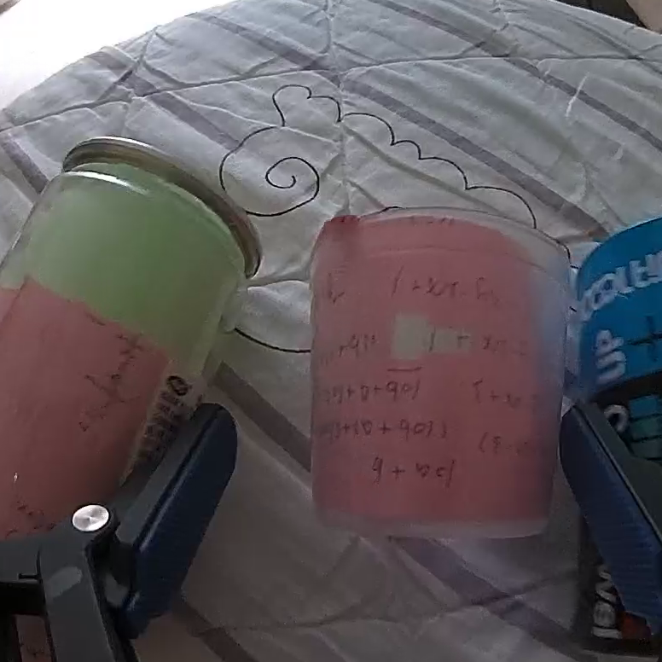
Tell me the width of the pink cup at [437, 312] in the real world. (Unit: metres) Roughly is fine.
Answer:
0.06 m
